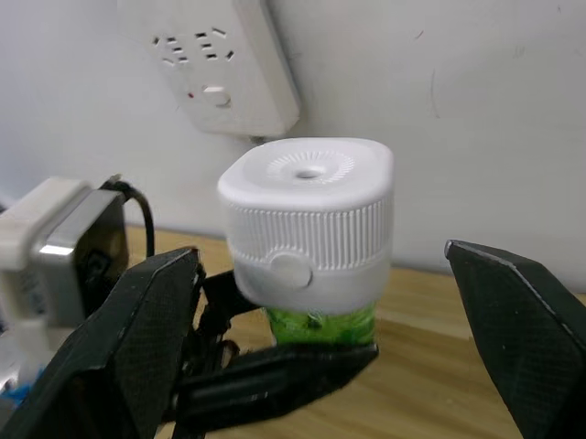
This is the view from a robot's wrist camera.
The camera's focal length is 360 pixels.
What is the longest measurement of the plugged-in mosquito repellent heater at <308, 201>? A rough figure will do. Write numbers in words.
Seven centimetres.

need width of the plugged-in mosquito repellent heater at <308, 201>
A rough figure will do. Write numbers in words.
Five centimetres.

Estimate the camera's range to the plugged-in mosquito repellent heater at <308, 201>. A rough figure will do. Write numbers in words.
Nine centimetres.

